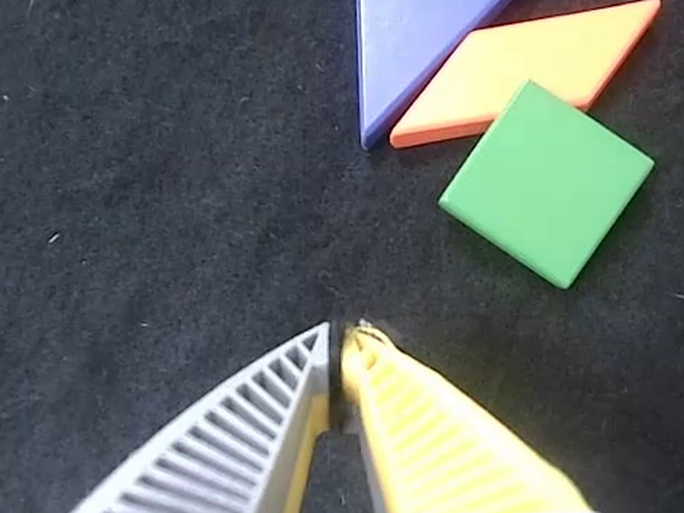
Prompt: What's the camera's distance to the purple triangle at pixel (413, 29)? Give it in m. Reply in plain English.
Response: Looking through the camera, the purple triangle at pixel (413, 29) is about 0.160 m away.

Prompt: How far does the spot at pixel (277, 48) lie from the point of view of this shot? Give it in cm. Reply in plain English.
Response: The depth of the spot at pixel (277, 48) is 17.4 cm.

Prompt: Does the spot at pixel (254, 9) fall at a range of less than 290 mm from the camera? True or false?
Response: True

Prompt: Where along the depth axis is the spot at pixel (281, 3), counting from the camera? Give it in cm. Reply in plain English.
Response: The spot at pixel (281, 3) sits 17.6 cm from the camera.

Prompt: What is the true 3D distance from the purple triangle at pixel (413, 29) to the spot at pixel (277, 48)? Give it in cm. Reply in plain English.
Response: Straight-line distance, the purple triangle at pixel (413, 29) to the spot at pixel (277, 48): 3.7 cm.

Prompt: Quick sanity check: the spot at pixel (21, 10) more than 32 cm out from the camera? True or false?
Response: False

